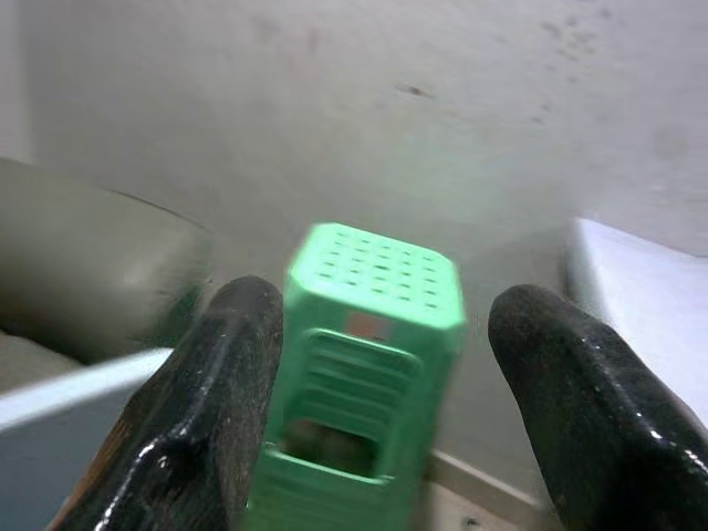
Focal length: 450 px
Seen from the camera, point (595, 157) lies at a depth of 80cm.
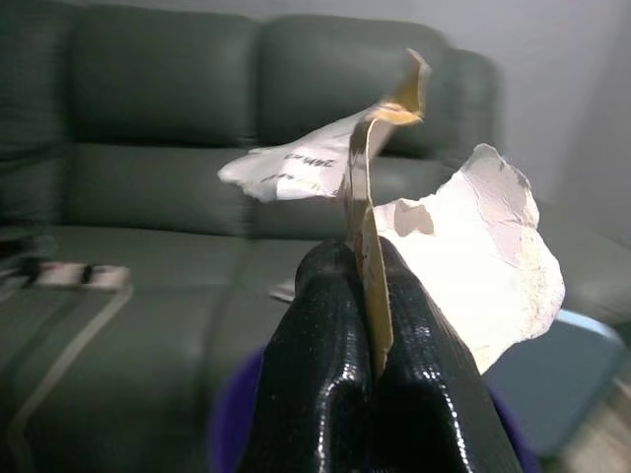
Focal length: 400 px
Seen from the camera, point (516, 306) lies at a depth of 13cm.
